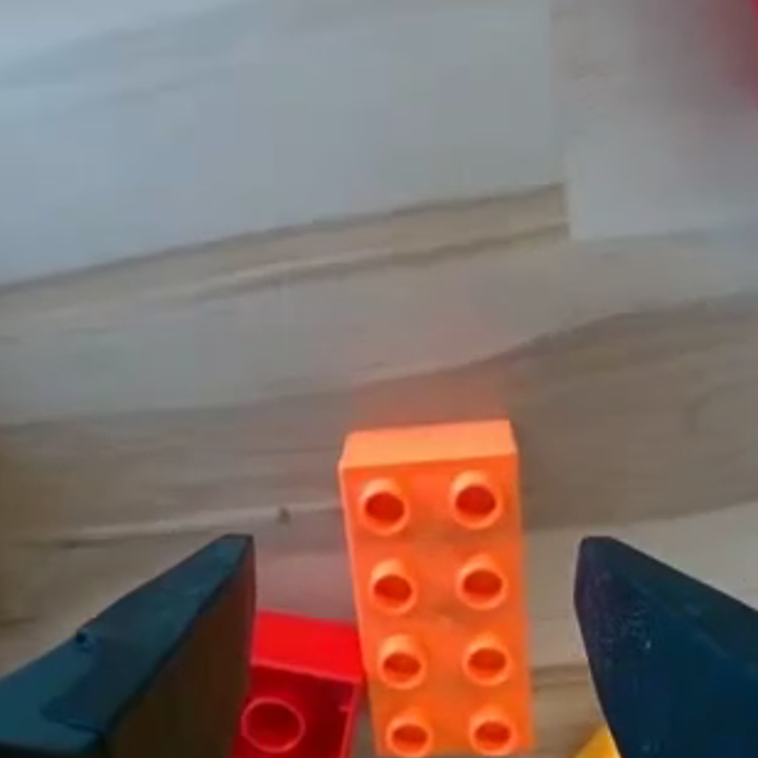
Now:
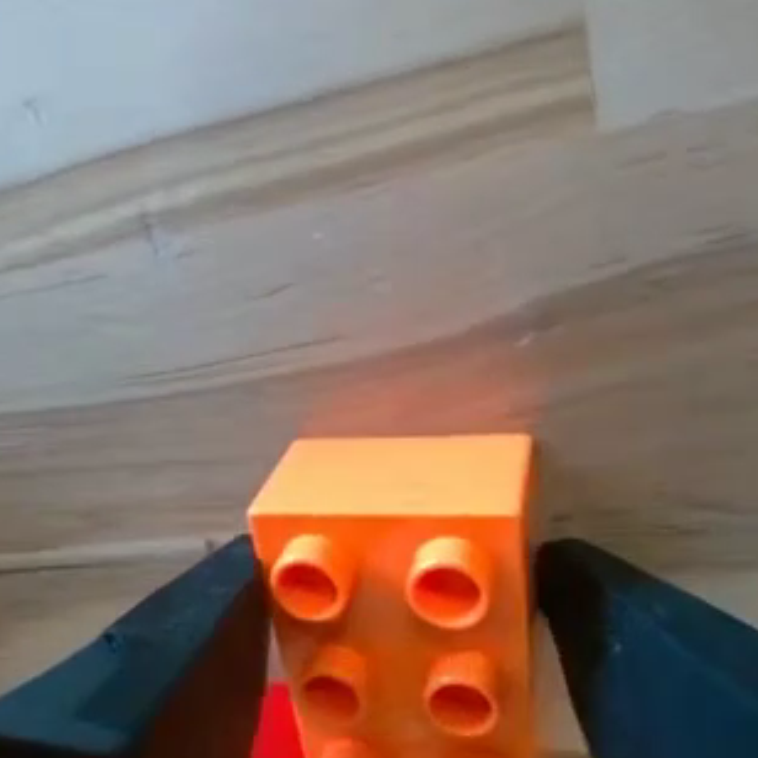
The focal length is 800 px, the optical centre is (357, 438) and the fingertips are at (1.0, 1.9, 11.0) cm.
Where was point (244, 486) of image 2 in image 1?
[313, 466]
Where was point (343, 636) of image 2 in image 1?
[404, 544]
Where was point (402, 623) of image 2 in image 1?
[441, 537]
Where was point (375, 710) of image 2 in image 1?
[422, 597]
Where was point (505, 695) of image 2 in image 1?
[511, 577]
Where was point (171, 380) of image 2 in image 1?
[276, 388]
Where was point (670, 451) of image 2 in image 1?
[596, 438]
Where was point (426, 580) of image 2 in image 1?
[461, 498]
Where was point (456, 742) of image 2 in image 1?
[479, 613]
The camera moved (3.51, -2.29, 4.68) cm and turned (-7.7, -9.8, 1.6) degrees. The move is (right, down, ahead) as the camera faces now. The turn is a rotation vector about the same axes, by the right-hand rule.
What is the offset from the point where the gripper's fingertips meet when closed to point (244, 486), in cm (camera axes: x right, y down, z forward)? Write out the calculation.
Same point in image 1: (313, 466)
Lens distortion: small
Corrected for the turn = (313, 466) rotated by (7.7, 9.8, -1.6) degrees = (450, 357)
Shift in x = 450 - 244 = 206 px
Pixels from centre = 450 - 357 = 93 px
Depth = (focal length * move right - pixels from centre * move ahead) / shift = (800 * 3.51 - 93 * 4.68) / 206 = (2808 - 435.24) / 206 = 2372.76 / 206 = 11.5 cm
Right of the camera = (x - centre x) * depth / focal length = (244 - 357) * 11.5 / 800 = -1.6 cm
Down from the camera = (y - centre y) * depth / focal length = (486 - 438) * 11.5 / 800 = 0.7 cm
Offset = (right, down, depth) - fingertips = (-1.6, 0.7, 11.5) - (1.0, 1.9, 11.0) = (-2.6, -1.2, 0.5) cm
Would the fingertips close on that exact spot? maybe
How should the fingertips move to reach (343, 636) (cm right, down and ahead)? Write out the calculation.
Same point in image 1: (404, 544)
Lens distortion: small
Corrected for the turn = (404, 544) rotated by (7.7, 9.8, -1.6) degrees = (545, 434)
Shift in x = 545 - 343 = 202 px
Pixels from centre = 545 - 357 = 188 px
Depth = (focal length * move right - pixels from centre * move ahead) / shift = (800 * 3.51 - 188 * 4.68) / 202 = (2808 - 879.84) / 202 = 1928.16 / 202 = 9.5 cm
Right of the camera = (x - centre x) * depth / focal length = (343 - 357) * 9.5 / 800 = -0.2 cm
Down from the camera = (y - centre y) * depth / focal length = (636 - 438) * 9.5 / 800 = 2.4 cm
Offset = (right, down, depth) - fingertips = (-0.2, 2.4, 9.5) - (1.0, 1.9, 11.0) = (-1.2, 0.5, -1.5) cm
Would the fingertips close on that exact spot? yes
